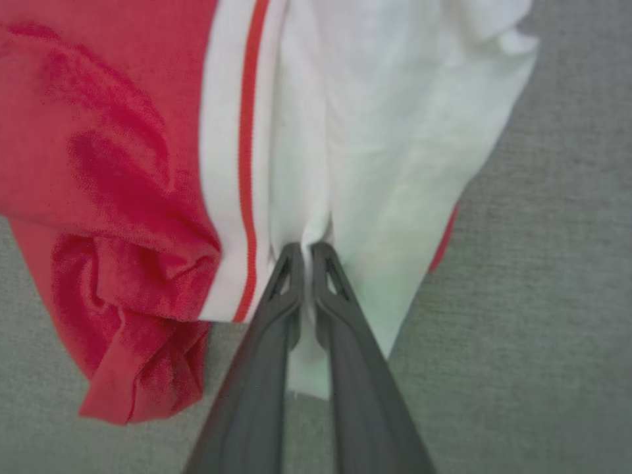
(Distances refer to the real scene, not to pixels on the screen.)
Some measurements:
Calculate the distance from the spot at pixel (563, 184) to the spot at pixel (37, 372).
around 22 centimeters
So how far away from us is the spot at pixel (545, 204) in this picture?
around 12 centimeters
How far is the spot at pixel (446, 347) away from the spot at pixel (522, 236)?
around 5 centimeters
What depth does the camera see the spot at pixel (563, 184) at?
around 12 centimeters
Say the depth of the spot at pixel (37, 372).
around 13 centimeters
